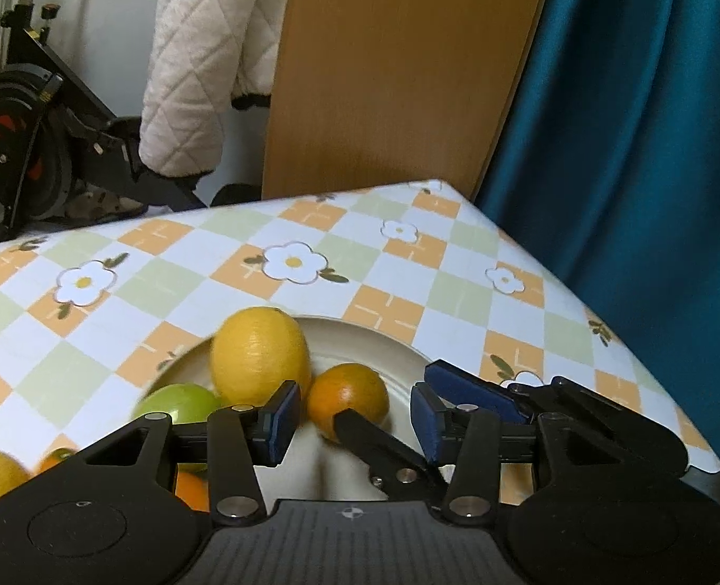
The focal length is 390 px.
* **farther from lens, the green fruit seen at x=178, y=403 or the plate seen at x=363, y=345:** the plate
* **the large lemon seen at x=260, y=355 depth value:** 188 mm
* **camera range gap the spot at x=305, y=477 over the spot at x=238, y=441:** 109 mm
